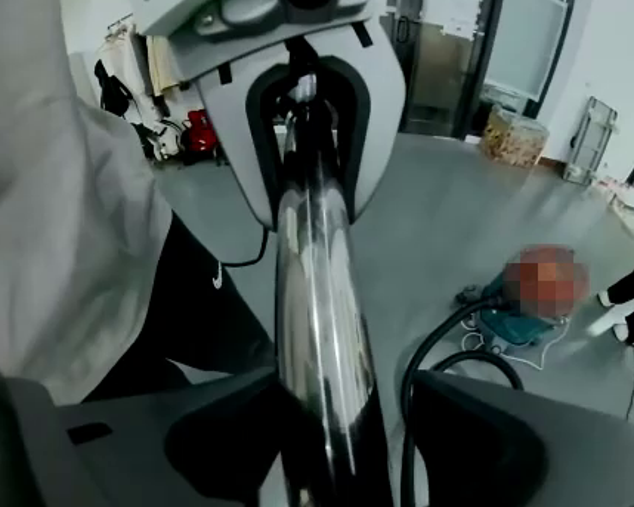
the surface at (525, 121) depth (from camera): 1.5 metres
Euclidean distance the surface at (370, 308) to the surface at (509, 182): 2.0 metres
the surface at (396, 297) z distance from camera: 1.0 metres
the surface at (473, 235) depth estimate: 1.2 metres
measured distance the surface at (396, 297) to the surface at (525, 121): 2.5 metres
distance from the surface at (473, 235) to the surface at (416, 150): 1.2 metres
